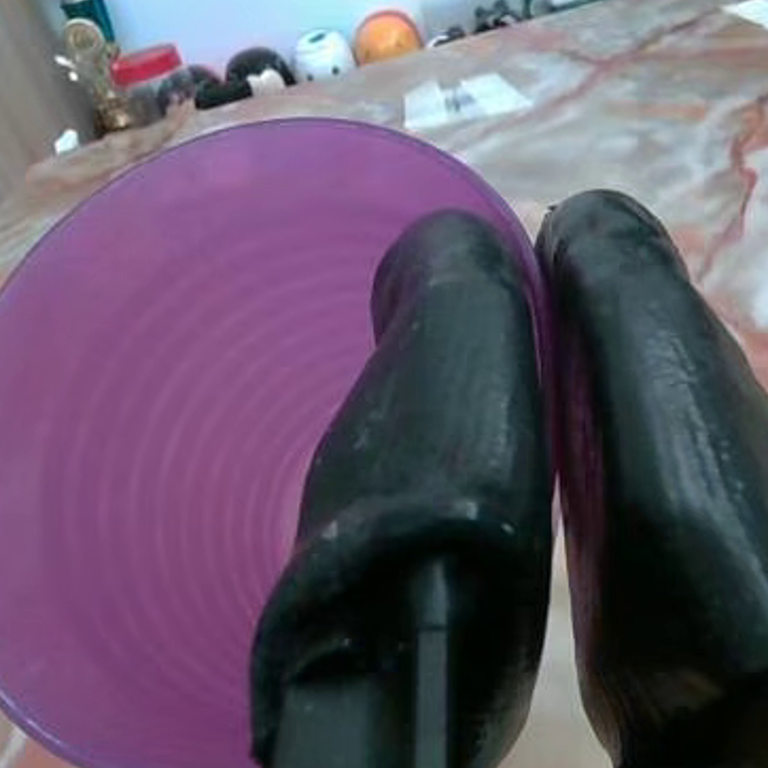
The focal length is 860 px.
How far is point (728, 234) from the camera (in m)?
0.42
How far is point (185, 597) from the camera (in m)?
0.12
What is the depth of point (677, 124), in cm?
56.7
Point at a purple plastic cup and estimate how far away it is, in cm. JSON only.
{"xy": [153, 376], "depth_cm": 12.1}
